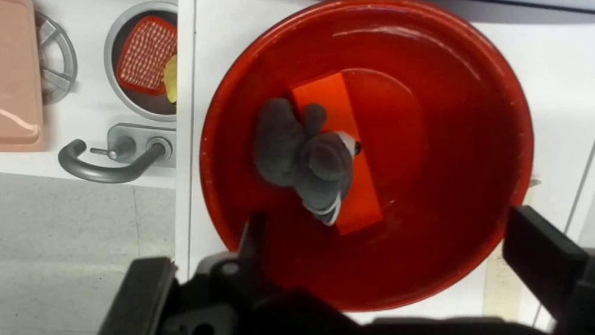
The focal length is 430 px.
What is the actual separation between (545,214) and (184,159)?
22.8cm

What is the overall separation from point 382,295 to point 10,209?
1268 millimetres

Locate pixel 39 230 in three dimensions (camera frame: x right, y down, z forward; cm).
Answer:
(-71.1, 17.4, 121.2)

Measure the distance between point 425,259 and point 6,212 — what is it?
4.246 feet

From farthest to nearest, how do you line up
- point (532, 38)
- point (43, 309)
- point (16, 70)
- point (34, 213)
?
point (43, 309)
point (34, 213)
point (16, 70)
point (532, 38)

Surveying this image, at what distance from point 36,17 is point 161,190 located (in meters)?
0.616

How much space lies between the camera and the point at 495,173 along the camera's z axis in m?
0.216

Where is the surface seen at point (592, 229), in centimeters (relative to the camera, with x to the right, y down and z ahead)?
(81.6, 17.0, 116.6)

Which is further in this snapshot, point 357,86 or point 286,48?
point 357,86

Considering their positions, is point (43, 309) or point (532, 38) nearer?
point (532, 38)

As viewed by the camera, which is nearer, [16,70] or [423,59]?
[423,59]

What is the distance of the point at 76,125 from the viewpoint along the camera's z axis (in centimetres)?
65.0

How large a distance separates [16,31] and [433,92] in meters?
0.589

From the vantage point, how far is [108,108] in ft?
2.109

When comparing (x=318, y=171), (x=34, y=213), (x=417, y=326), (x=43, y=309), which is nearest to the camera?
(x=417, y=326)

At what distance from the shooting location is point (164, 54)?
0.636 m

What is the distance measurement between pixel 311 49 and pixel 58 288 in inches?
52.09

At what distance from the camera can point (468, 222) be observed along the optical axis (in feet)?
0.752

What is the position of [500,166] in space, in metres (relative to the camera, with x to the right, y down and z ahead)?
(0.101, 0.000, 0.212)

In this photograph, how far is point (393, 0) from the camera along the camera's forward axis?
0.610ft

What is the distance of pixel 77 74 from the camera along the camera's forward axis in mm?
628

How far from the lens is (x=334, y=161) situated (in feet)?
0.664

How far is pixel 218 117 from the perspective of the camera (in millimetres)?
205
